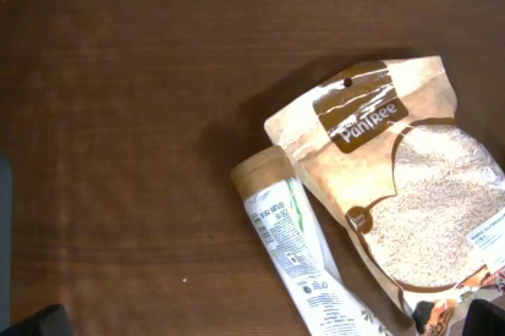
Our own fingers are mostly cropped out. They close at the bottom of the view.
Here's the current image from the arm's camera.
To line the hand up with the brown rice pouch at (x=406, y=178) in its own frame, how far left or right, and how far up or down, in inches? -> 5 right, then 3 down
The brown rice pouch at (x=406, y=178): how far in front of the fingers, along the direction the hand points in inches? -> 9
